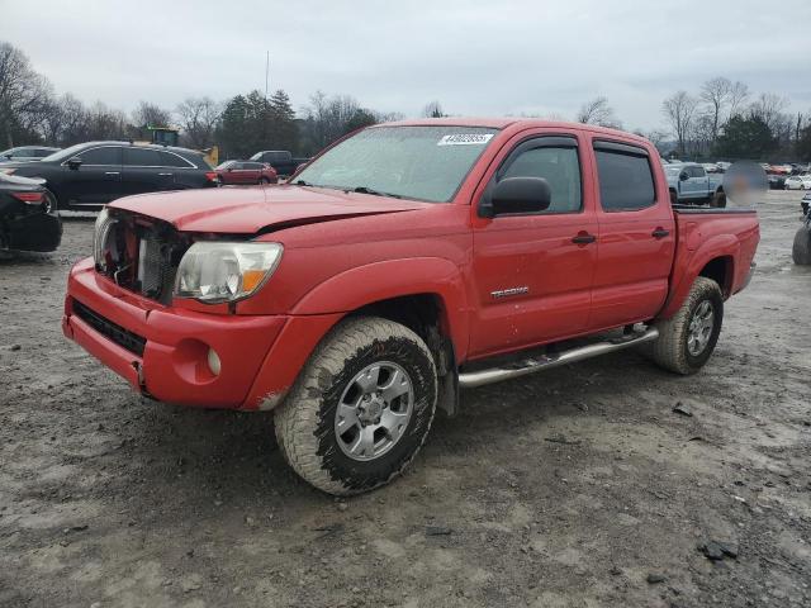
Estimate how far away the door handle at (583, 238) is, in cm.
394.1
